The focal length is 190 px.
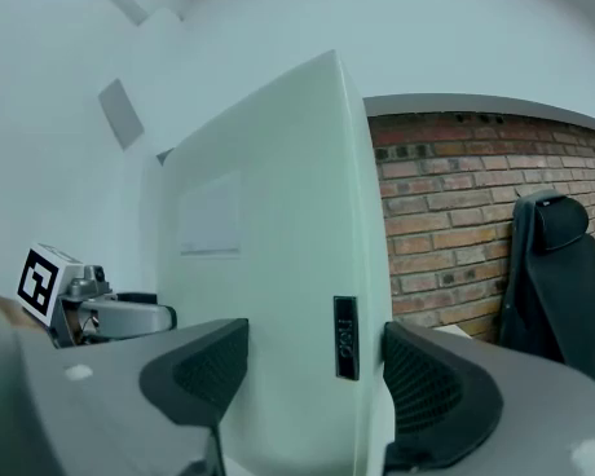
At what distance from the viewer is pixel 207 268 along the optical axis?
0.12m

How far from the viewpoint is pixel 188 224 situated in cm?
13.0

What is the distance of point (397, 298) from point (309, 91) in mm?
575

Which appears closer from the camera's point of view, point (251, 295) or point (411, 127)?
point (251, 295)

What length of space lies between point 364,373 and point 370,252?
0.05m

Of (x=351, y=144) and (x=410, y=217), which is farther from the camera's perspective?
(x=410, y=217)

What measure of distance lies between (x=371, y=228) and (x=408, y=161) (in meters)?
0.58

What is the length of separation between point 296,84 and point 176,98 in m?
0.77

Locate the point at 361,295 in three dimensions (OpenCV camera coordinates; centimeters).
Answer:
(2.5, 2.3, 7.4)

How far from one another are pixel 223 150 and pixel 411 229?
555 mm

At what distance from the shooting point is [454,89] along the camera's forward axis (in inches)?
13.95

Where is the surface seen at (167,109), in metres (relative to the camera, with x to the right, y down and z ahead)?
(-0.483, -0.458, 0.563)

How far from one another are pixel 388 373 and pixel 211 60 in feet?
3.09

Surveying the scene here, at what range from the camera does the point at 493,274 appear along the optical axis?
0.44 meters

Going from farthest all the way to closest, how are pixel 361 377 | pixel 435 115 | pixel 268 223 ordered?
pixel 435 115 > pixel 268 223 > pixel 361 377

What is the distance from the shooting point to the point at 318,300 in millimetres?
83

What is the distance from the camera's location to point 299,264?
0.09 meters

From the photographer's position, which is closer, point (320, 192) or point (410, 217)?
point (320, 192)

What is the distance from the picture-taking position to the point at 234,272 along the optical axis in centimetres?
10.8

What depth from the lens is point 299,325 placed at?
3.39 inches

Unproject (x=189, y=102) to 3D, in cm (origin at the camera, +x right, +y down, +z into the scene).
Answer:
(-38.2, -45.8, 54.8)

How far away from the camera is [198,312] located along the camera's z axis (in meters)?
0.12

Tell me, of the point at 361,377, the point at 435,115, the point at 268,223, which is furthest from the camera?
the point at 435,115
